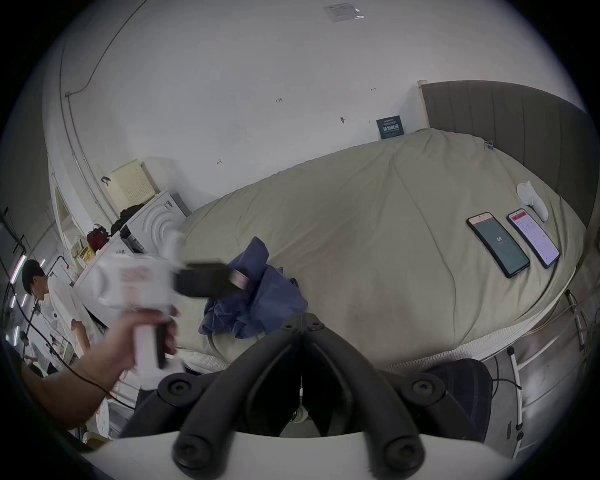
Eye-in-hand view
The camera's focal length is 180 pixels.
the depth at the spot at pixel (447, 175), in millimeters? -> around 389 mm
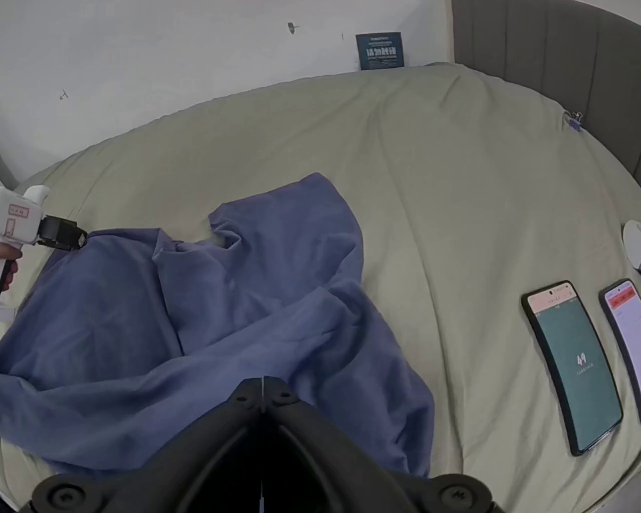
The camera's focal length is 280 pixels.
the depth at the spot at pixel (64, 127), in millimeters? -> around 813 mm
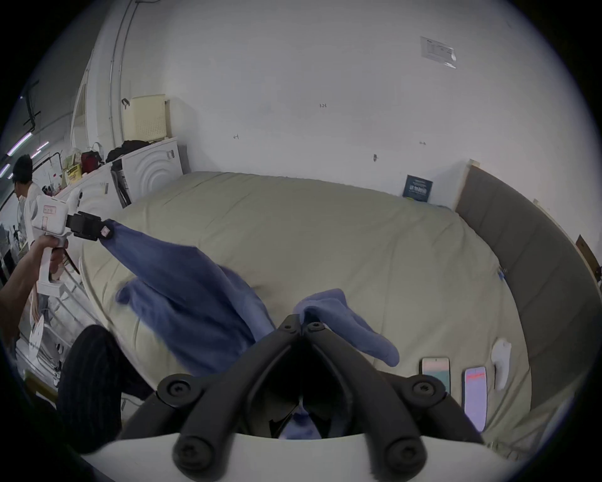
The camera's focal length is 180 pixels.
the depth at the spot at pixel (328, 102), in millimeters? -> around 830 mm
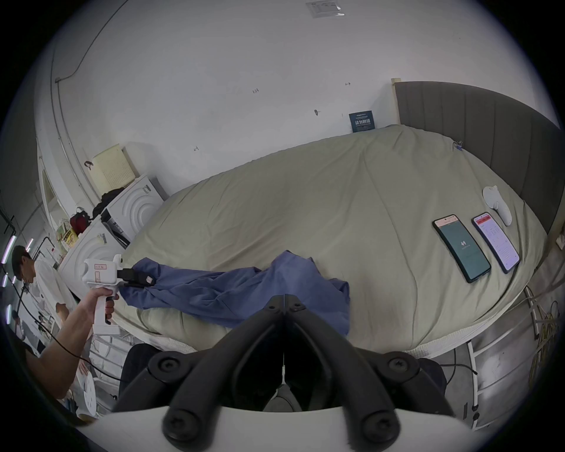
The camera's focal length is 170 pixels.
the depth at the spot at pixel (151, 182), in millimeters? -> around 1405 mm
